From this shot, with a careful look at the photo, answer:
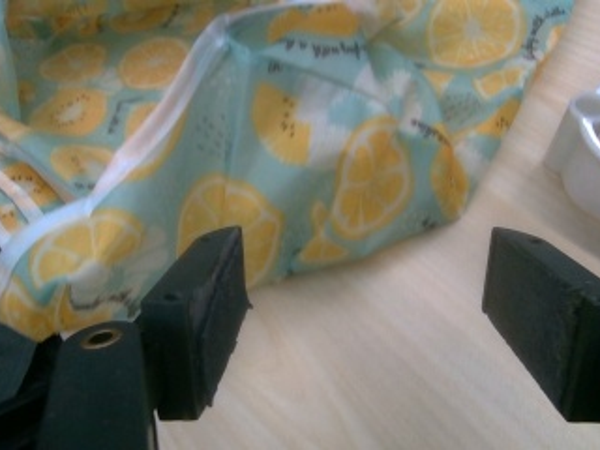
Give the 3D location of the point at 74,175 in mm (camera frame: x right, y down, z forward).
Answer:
(-117, -26, 220)

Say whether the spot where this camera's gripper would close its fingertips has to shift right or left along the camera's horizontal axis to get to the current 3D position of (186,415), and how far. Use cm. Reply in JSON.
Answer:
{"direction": "left", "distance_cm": 3.6}

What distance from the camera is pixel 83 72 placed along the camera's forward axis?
0.941 feet

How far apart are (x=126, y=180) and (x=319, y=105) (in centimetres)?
7.3

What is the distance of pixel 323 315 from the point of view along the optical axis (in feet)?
0.576

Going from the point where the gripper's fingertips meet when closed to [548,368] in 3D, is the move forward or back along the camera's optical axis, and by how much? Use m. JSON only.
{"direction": "back", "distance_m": 0.039}

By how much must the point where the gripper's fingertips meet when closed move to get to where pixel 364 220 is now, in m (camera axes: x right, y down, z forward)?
(0.010, -0.008, 0.054)

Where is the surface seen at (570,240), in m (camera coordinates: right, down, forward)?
(0.119, 0.007, 0.170)

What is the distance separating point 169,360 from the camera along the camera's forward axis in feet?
0.225

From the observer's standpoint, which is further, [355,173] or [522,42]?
[522,42]

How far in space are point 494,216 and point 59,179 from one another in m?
0.218

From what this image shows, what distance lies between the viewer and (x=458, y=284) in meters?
0.171

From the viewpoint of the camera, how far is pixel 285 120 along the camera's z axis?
149mm

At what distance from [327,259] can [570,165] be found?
0.111 meters

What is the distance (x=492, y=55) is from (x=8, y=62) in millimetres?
271

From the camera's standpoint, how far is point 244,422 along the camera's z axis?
0.527 ft

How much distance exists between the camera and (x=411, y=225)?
0.173 meters

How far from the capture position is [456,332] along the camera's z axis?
0.161m

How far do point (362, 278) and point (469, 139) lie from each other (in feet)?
0.268

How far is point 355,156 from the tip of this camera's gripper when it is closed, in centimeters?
5.2

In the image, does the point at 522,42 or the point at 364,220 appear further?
the point at 522,42

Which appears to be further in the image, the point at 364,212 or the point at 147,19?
the point at 147,19

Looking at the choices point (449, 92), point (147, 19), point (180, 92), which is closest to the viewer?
point (180, 92)

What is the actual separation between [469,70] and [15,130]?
0.811 ft

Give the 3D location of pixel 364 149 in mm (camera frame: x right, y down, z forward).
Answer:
(25, -29, 153)

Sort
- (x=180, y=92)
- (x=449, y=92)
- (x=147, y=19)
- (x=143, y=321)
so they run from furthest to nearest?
(x=147, y=19) > (x=449, y=92) > (x=180, y=92) > (x=143, y=321)

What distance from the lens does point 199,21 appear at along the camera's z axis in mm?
291
